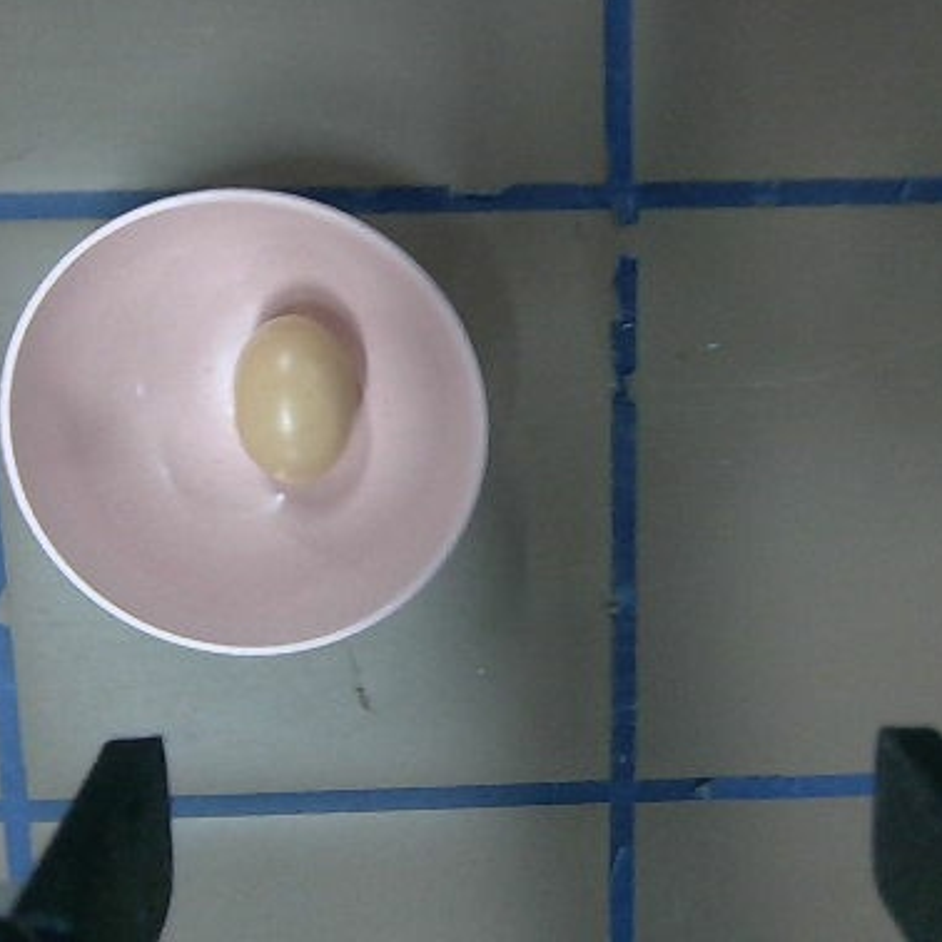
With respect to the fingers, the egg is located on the left.
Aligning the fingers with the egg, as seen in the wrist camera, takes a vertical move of 2.1 centimetres up.
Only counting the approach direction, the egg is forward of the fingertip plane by 23.3 centimetres.
